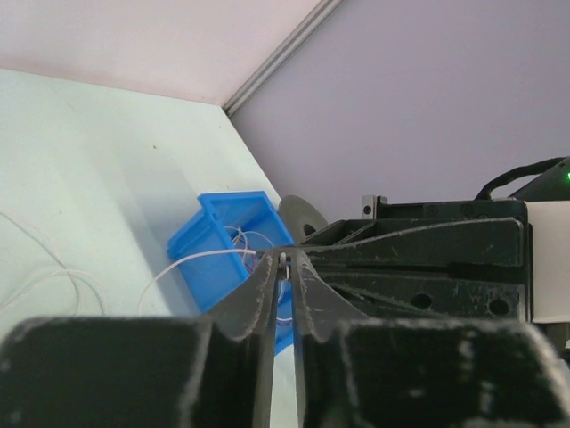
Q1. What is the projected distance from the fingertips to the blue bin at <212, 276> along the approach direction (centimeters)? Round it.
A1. About 16 cm.

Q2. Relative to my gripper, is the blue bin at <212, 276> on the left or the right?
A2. Left.

